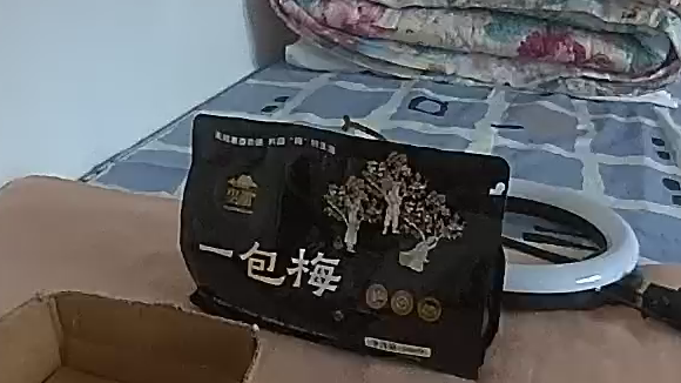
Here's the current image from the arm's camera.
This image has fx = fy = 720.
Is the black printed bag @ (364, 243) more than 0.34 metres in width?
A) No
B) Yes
A)
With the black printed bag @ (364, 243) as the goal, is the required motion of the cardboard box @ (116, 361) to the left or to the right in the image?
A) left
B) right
B)
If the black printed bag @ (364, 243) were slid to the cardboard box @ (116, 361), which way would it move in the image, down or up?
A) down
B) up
A)
